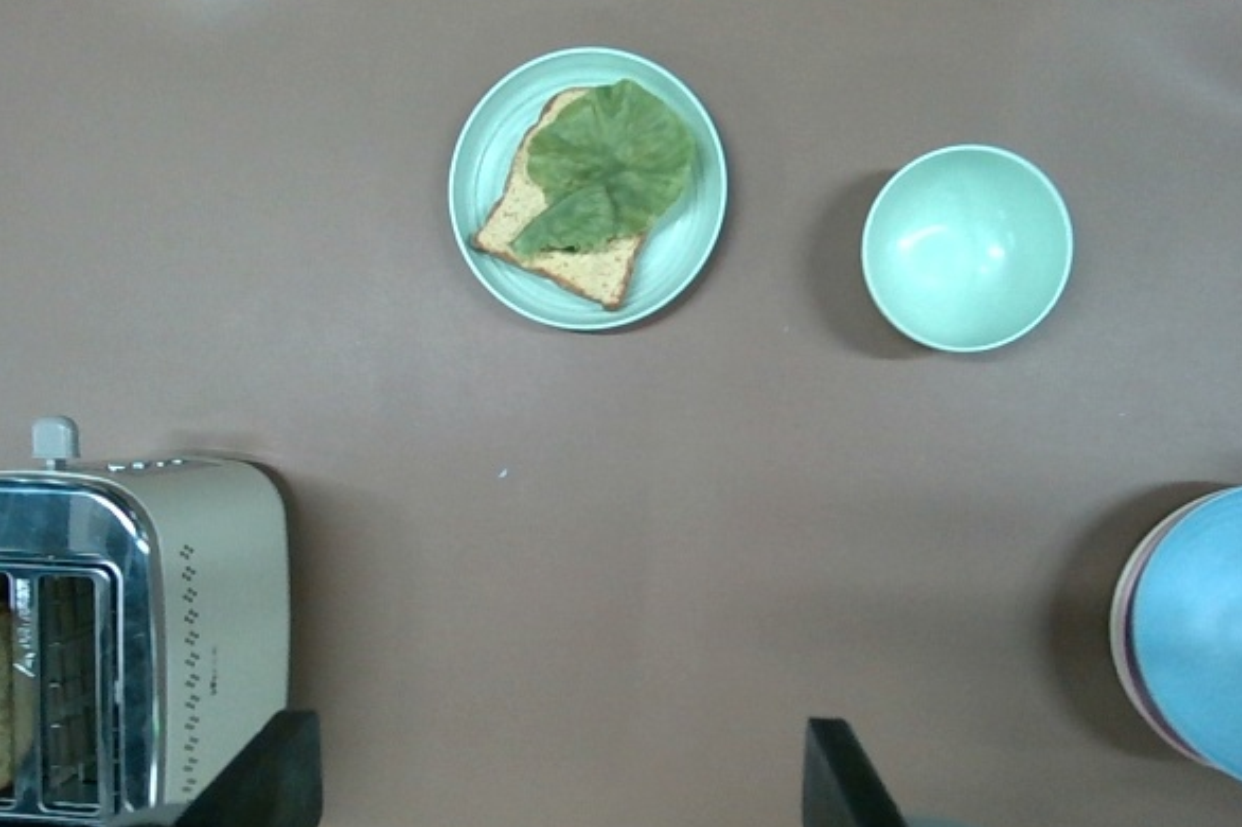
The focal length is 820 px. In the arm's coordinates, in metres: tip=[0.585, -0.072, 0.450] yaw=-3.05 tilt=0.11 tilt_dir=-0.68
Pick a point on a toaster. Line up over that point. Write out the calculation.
Toaster: at (109, 635)
Spot straight below the gripper: (649, 527)
Error right in the image ≈ -0.304 m
Error up in the image ≈ -0.041 m
Image right, in the arm's axes = (cos(yaw), sin(yaw)) = (cos(-3.05), sin(-3.05)) = (-0.996, -0.091)
Image up, in the arm's axes = (-sin(yaw), cos(yaw)) = (0.091, -0.996)
Move = error right × image right + error up × image up = -0.304 × (-0.996, -0.091) + (-0.041) × (0.091, -0.996) = (0.299, 0.069) m
New position = tip + move = (0.585, -0.072) + (0.299, 0.069) = (0.884, -0.003) m
Distance to move = √(0.299² + 0.069²) = 0.307 m
Lined up to begin with (within 0.02 m)? 0.307 ≥ 0.02, so no
